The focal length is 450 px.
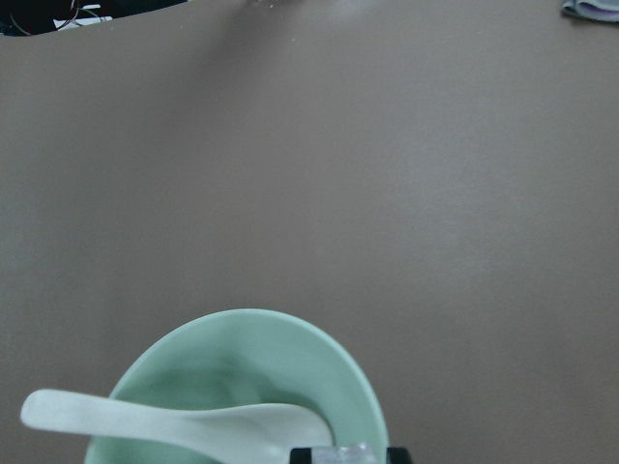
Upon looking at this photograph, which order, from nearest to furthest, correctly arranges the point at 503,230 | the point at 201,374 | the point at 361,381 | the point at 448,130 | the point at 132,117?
the point at 361,381
the point at 201,374
the point at 503,230
the point at 448,130
the point at 132,117

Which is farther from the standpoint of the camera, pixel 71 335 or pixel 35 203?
pixel 35 203

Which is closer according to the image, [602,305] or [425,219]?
[602,305]

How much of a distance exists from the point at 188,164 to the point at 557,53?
12.44 inches

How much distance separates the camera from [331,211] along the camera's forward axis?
31.5 cm

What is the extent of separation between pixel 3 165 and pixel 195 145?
0.569 feet

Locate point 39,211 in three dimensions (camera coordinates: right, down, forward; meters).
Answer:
(-0.214, -0.015, 0.352)

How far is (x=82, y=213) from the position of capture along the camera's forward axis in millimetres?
345

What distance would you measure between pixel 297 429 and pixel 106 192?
24.1cm

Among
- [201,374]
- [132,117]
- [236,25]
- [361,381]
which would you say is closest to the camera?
[361,381]

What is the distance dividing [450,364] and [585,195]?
0.150 meters

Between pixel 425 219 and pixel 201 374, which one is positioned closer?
pixel 201 374

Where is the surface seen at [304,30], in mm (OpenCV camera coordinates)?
(-6, -192, 429)

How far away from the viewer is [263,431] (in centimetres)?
20.9

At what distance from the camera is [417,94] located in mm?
364

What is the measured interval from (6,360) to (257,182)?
20.4cm

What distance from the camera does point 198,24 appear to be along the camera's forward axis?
0.457m

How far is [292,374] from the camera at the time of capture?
22.8cm

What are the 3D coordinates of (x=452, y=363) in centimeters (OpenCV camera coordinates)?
(7.9, 7.5, 24.9)

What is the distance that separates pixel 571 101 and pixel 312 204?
21.3cm

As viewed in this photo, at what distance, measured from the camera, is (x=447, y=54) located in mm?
385

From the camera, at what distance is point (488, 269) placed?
0.277 metres

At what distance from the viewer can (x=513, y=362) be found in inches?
9.67
